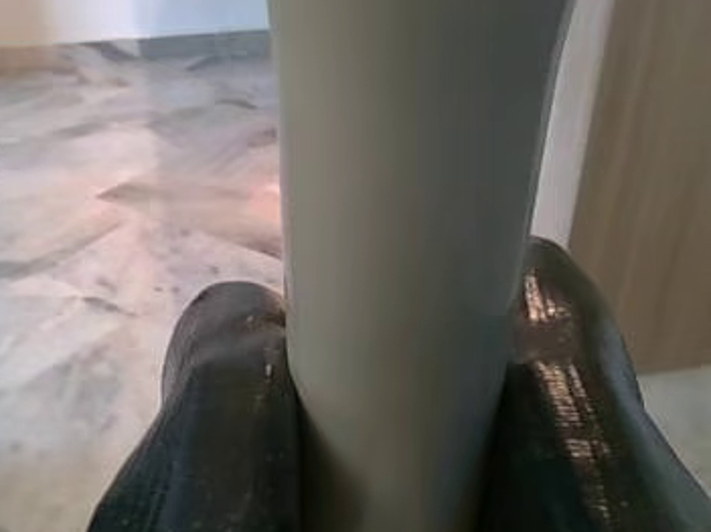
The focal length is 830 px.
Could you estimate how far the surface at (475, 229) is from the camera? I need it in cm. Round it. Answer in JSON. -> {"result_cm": 6}
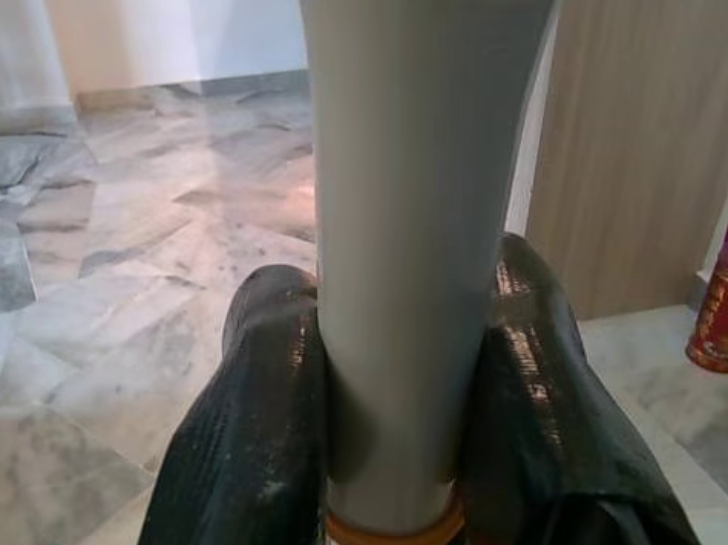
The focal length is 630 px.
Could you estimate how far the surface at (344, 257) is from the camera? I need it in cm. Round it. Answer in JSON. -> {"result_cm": 7}
